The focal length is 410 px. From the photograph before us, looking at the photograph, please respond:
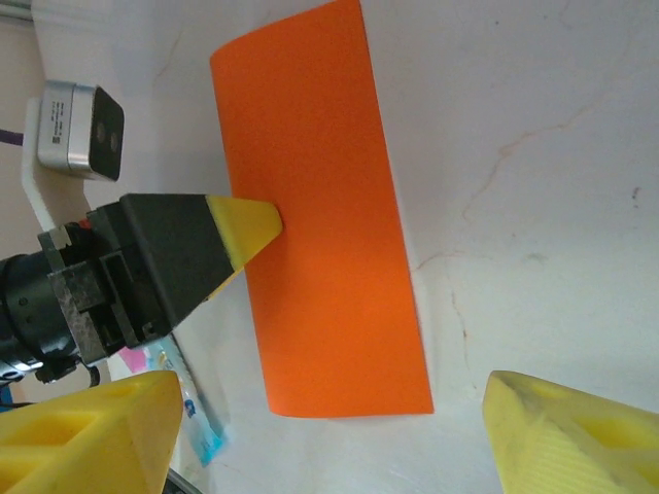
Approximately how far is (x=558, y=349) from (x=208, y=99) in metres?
0.27

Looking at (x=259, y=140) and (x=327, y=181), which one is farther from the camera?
(x=259, y=140)

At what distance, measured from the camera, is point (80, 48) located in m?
0.49

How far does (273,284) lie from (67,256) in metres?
0.11

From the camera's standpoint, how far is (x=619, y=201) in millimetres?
124

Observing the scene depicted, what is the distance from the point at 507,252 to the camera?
0.498 feet

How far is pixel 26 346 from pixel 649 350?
0.812 ft

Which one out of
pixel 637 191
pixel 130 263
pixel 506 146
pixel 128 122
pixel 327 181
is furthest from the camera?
pixel 128 122

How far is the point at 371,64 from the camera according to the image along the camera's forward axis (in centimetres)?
18.3

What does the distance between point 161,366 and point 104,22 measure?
1.189ft

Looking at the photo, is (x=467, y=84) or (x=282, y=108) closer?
(x=467, y=84)

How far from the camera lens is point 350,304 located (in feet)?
0.69

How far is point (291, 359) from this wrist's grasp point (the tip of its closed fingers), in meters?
0.16

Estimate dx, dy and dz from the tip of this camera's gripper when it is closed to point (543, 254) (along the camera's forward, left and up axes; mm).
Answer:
(49, -75, 31)

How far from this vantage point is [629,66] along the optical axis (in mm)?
117

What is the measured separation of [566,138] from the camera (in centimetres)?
13.1

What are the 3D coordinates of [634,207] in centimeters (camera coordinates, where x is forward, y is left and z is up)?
(12.1, -9.3, 1.2)

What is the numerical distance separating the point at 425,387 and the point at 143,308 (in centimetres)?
13.3

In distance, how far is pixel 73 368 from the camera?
0.21 metres

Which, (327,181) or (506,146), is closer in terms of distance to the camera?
(506,146)

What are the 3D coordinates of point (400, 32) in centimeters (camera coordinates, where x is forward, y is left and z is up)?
(16.9, -3.1, 9.0)

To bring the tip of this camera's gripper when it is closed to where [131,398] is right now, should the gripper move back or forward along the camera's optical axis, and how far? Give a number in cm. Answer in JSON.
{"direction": "back", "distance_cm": 1.8}

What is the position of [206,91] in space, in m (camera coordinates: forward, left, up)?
(0.291, 0.087, 0.113)

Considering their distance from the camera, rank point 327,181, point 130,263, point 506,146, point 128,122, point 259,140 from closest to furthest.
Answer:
point 506,146 < point 130,263 < point 327,181 < point 259,140 < point 128,122

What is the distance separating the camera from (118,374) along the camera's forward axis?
2.020 feet

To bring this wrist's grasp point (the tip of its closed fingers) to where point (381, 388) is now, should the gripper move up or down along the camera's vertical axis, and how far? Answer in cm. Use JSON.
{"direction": "down", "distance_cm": 3.9}

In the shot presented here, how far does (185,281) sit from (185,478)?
0.41m
